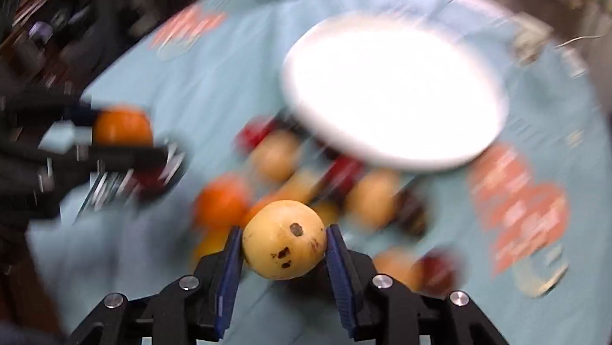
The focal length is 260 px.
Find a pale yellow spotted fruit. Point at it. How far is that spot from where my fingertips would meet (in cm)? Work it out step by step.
Where the fingertips would meet: at (288, 238), depth ≈ 12.9 cm
Pale yellow spotted fruit: at (284, 244), depth ≈ 9.8 cm
Ahead = object depth - fingertip depth = 9.8 - 12.9 = -3.1 cm
Right of the fingertips ≈ -0.2 cm
Down from the fingertips ≈ -0.6 cm
Straight-line distance = √(ahead² + right² + down²) = √((-3.1)² + (-0.2)² + (-0.6)²) = 3.2 cm
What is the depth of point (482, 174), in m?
0.207
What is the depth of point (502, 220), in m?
0.181
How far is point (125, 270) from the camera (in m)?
0.198
